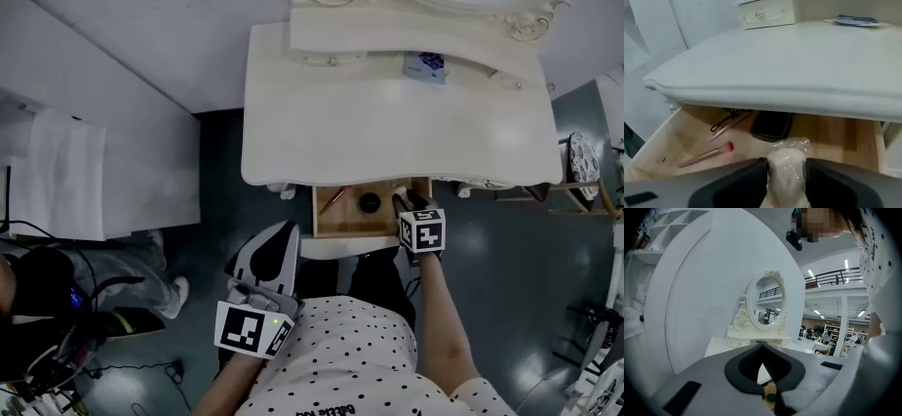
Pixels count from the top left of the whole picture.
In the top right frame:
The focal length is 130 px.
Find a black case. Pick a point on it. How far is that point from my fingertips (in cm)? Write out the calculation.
Where the fingertips would meet: at (775, 156), depth ~ 10.7 cm
Black case: at (772, 124), depth ~ 23.7 cm
Forward = object depth - fingertip depth = 23.7 - 10.7 = 13.0 cm
Right of the fingertips ~ -1.4 cm
Down from the fingertips ~ 0.2 cm
Straight-line distance = sqrt(forward**2 + right**2 + down**2) = sqrt(13.0**2 + (-1.4)**2 + 0.2**2) = 13.1 cm
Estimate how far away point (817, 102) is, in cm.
9.8
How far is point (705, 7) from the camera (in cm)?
53.4
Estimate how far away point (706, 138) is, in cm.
23.9
